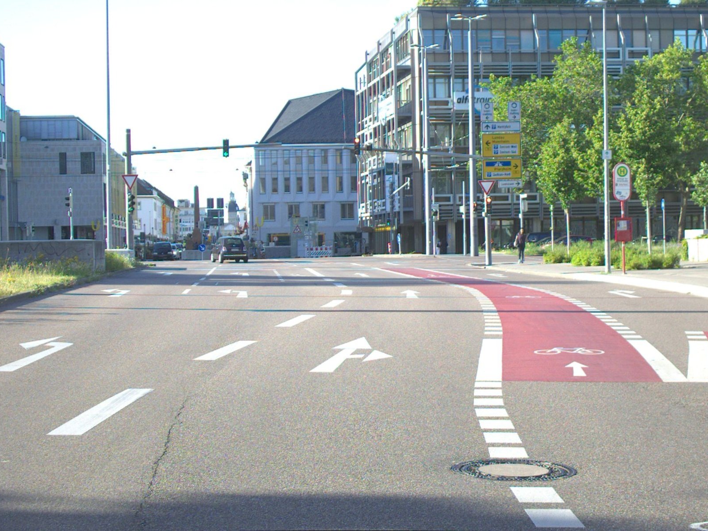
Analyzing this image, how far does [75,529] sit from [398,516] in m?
1.68

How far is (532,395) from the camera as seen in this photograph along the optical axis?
1340cm

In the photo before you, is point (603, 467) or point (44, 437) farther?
point (44, 437)

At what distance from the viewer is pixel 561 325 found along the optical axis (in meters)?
22.4

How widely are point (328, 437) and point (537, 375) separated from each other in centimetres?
468

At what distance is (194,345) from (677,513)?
10974 mm

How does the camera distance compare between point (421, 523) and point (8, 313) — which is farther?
point (8, 313)

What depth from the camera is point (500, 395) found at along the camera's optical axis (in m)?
13.4

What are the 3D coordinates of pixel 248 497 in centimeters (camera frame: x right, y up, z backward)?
(-59, -128, -845)

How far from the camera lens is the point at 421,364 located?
53.1 ft

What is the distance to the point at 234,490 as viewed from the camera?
8.80 metres

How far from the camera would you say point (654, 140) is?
55369mm

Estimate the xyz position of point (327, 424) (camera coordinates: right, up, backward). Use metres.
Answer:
(-0.20, -1.21, -11.59)

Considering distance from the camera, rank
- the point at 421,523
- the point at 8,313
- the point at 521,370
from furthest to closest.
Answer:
1. the point at 8,313
2. the point at 521,370
3. the point at 421,523

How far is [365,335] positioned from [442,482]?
36.8 feet

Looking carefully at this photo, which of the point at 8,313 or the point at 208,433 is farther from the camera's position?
the point at 8,313

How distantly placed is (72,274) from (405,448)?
95.2 feet

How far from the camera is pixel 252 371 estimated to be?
1540 cm

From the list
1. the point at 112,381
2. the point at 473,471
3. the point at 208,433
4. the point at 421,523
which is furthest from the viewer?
the point at 112,381

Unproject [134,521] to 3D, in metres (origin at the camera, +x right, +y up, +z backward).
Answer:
(-1.13, -1.31, -7.81)

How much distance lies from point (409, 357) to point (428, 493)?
823 cm

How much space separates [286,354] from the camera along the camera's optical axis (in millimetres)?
17340

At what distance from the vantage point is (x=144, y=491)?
8707mm
